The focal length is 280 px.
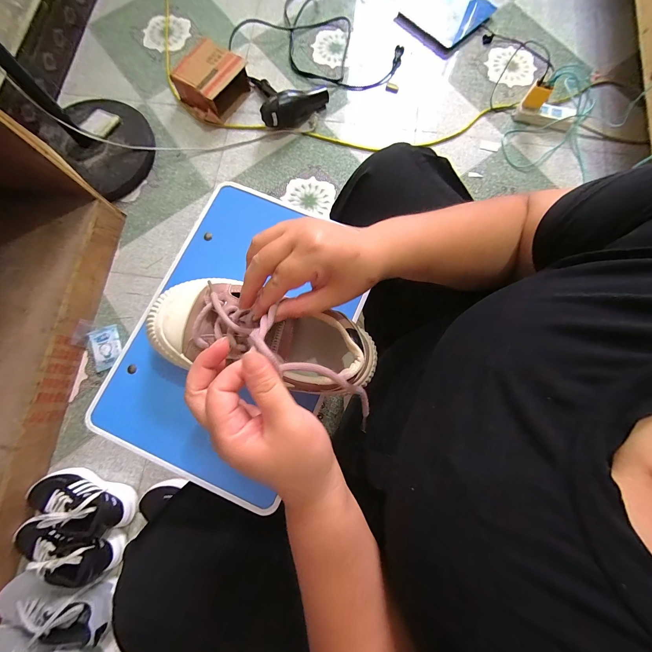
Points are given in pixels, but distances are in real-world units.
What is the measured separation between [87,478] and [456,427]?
0.892m

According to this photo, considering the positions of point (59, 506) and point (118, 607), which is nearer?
point (118, 607)

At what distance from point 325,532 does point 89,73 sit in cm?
148.5

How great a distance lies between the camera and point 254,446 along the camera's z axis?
6.71 inches

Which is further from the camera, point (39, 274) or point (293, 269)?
point (39, 274)

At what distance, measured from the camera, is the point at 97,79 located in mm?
948

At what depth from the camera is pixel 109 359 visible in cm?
76.0

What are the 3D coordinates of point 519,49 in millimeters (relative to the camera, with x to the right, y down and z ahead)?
(651, -930, 941)

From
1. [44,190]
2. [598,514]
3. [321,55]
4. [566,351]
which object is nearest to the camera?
[598,514]

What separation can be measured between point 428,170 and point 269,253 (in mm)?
265

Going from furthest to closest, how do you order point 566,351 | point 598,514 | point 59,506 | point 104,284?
point 104,284 → point 59,506 → point 566,351 → point 598,514

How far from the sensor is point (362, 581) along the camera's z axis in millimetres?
195

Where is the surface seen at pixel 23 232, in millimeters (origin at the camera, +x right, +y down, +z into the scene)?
(-792, -245, 731)

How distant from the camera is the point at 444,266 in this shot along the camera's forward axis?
282 mm

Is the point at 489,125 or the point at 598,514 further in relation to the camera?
the point at 489,125

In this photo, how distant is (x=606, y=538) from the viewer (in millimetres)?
122

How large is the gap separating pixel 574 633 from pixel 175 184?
111.0 cm

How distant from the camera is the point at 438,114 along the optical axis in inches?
37.11

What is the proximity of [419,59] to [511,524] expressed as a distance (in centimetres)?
133.9

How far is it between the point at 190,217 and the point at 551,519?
0.979 m

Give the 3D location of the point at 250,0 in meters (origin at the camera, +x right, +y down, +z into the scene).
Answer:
(-0.293, -1.262, 1.083)

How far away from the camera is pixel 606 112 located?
896mm

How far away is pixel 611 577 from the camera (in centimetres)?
11.5
